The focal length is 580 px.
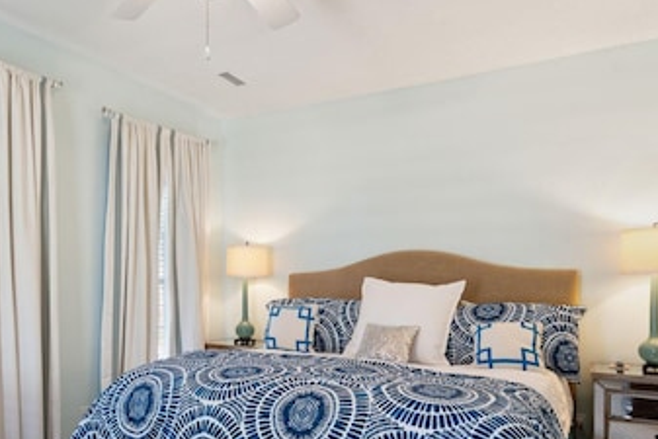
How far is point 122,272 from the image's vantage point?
386 cm

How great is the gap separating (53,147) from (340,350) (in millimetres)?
2292

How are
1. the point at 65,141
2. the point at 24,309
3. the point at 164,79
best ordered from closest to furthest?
the point at 24,309
the point at 65,141
the point at 164,79

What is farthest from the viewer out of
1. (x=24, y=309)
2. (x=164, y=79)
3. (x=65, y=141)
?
(x=164, y=79)

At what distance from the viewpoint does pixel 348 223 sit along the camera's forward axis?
15.5 feet

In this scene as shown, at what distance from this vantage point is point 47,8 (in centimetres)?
308

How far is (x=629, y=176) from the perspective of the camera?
158 inches

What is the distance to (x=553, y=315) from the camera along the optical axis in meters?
3.72

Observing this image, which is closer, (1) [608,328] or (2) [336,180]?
(1) [608,328]

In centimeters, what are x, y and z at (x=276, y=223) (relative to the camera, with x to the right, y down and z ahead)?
(-47, 4, 501)

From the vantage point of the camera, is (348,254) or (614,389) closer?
(614,389)

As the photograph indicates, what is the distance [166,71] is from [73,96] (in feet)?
2.34

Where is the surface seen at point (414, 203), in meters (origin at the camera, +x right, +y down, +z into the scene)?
(0.60, -0.10, 4.54)

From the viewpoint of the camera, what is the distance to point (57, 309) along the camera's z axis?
3275 mm

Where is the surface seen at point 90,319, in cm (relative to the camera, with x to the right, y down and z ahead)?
(-160, 67, 367)

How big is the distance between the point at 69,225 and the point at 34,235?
18.6 inches

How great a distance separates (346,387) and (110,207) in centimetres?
227

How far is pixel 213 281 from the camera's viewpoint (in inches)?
199

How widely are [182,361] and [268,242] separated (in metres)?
2.27

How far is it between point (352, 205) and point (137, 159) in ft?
5.59

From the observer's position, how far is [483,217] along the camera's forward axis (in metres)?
4.34

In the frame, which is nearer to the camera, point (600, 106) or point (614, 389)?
point (614, 389)

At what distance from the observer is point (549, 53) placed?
4.13 metres
